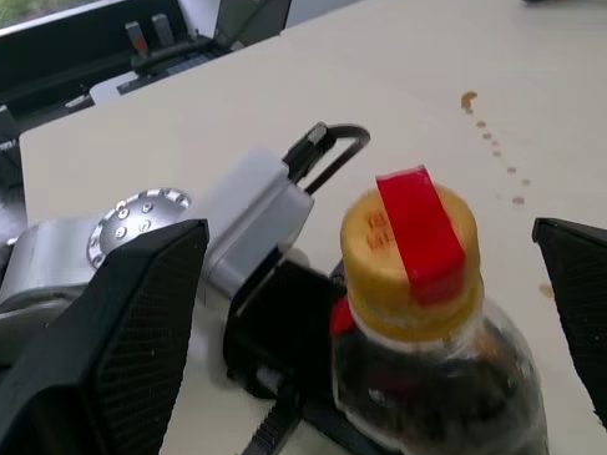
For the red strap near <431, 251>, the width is 12 mm.
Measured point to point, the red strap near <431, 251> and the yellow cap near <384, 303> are 15 mm apart.
